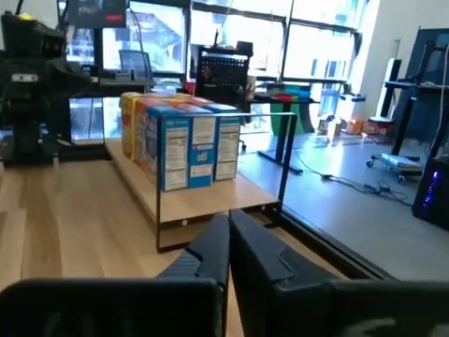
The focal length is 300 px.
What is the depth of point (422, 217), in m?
2.482
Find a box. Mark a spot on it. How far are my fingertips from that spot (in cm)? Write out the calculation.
Where the fingertips would meet: pixel (229, 220), depth ≈ 10.9 cm
Box: pixel (175, 125), depth ≈ 44.6 cm
Ahead = object depth − fingertip depth = 44.6 − 10.9 = 33.7 cm
Right of the fingertips ≈ -4.7 cm
Down from the fingertips ≈ -8.2 cm
Distance = √(ahead² + right² + down²) = √(33.7² + (-4.7)² + (-8.2)²) = 35.0 cm
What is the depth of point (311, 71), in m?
4.653
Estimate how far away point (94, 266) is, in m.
0.368
